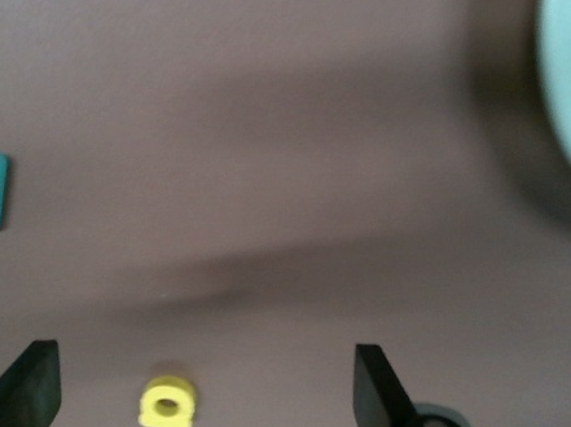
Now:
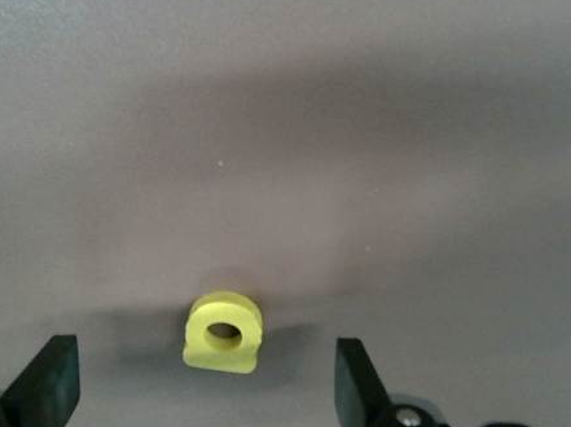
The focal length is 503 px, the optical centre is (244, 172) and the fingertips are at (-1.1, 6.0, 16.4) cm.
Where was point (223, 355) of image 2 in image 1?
[167, 420]
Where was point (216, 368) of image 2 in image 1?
out of view
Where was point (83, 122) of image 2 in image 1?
[78, 269]
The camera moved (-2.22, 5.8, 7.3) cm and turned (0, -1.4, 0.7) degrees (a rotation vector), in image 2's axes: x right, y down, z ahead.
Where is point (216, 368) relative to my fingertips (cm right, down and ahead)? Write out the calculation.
In image 1: out of view, so can't triangulate
Depth by eye: about 16.1 cm
Right of the camera = (x - centre x) * depth / focal length = (216 - 244) * 16.1 / 503 = -0.9 cm
Down from the camera = (y - centre y) * depth / focal length = (368 - 172) * 16.1 / 503 = 6.3 cm
From the fingertips = (right, down, depth) - fingertips = (-0.9, 6.3, 16.1) - (-1.1, 6.0, 16.4) = (0.2, 0.3, -0.3) cm
Between the fingers? yes
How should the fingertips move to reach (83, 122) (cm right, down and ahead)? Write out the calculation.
In image 1: (78, 269)
Lens distortion: small
With the camera's turn undone = (78, 269) rotated by (0, 1.4, -0.7) degrees = (93, 270)
Shift in y = 270 - 122 = 148 px
Pixels from centre = 270 - 172 = 98 px
Depth = (focal length * move down - pixels from centre * move ahead) / shift = (503 * 5.8 - 98 * 7.3) / 148 = (2917.4 - 715.4) / 148 = 2202 / 148 = 14.9 cm
Right of the camera = (x - centre x) * depth / focal length = (83 - 244) * 14.9 / 503 = -4.8 cm
Down from the camera = (y - centre y) * depth / focal length = (122 - 172) * 14.9 / 503 = -1.5 cm
From the fingertips = (right, down, depth) - fingertips = (-4.8, -1.5, 14.9) - (-1.1, 6.0, 16.4) = (-3.7, -7.5, -1.5) cm
Between the fingers? no
